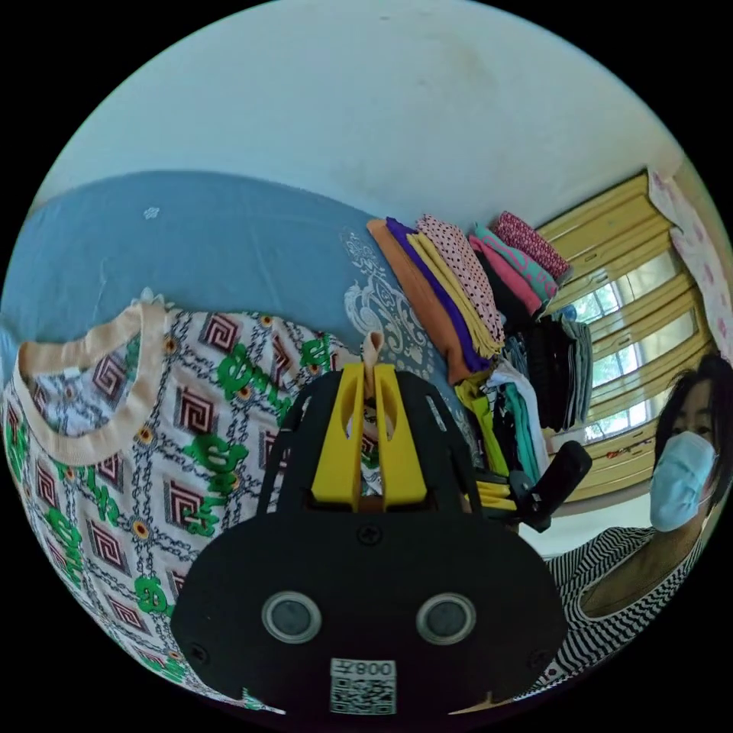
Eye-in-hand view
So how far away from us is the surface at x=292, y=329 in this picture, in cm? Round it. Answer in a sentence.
Its depth is about 34 cm.
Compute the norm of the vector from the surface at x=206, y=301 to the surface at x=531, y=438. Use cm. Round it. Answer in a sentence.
It's about 86 cm.
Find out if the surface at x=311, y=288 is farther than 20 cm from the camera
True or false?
True.
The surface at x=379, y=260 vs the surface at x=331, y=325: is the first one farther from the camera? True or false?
True.
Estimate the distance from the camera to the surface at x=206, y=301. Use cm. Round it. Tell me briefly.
Looks like 25 cm.
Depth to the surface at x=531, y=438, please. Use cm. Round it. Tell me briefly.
54 cm from the camera.
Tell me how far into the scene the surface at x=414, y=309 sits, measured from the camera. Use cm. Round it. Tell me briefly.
Looks like 63 cm.
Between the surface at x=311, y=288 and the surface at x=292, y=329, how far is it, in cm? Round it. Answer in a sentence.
My estimate is 11 cm.
